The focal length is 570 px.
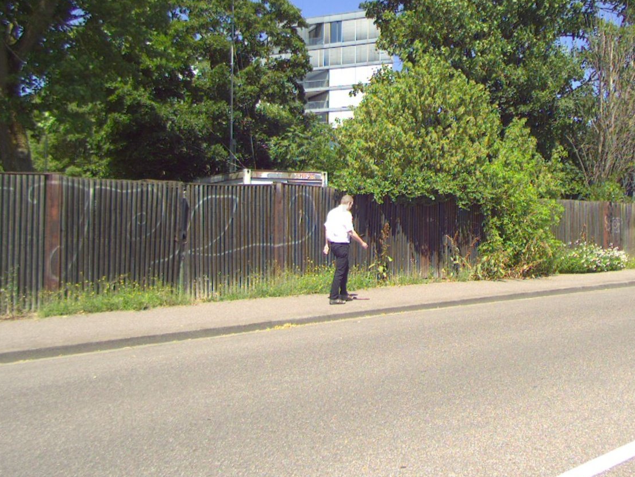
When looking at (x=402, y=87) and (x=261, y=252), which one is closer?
(x=261, y=252)

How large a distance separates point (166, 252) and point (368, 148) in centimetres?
1027

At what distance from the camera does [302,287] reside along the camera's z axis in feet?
35.5

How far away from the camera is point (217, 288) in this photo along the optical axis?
1031 centimetres

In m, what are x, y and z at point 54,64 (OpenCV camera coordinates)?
(-6.95, -4.43, 15.18)

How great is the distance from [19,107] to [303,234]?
10.6 meters

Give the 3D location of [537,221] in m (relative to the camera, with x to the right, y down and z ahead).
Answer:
(5.83, -0.43, 14.71)

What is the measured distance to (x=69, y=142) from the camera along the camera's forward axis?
45.3 metres

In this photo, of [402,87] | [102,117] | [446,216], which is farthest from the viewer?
[102,117]

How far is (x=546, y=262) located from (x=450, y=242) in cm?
338

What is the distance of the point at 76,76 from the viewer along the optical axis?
14.8 metres

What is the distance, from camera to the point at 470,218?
14.3 metres

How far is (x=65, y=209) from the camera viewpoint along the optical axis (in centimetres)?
902

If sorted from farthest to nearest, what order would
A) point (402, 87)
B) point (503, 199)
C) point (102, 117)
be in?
point (102, 117) → point (402, 87) → point (503, 199)

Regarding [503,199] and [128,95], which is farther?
[128,95]

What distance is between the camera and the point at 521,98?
70.3 ft

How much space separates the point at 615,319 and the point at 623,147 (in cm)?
1374

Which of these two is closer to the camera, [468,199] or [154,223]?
[154,223]

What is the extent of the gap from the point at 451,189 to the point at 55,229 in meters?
8.54

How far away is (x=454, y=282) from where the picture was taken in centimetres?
1194

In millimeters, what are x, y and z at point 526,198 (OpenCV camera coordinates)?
(5488, -1007, 14529)

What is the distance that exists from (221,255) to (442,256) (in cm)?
570

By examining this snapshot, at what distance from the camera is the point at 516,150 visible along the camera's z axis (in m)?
15.0
